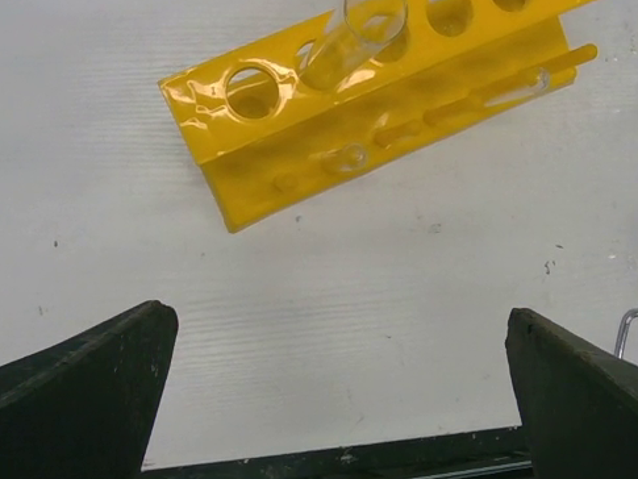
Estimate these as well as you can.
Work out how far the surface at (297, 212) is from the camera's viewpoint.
It's roughly 34.5 centimeters from the lens.
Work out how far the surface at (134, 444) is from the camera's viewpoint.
It's roughly 12.6 centimeters from the lens.
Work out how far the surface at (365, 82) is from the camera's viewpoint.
It's roughly 25.3 centimeters from the lens.
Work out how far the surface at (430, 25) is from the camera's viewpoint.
It's roughly 25.4 centimeters from the lens.
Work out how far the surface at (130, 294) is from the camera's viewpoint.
It's roughly 33.8 centimeters from the lens.
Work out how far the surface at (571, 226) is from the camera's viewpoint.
It's roughly 36.7 centimeters from the lens.
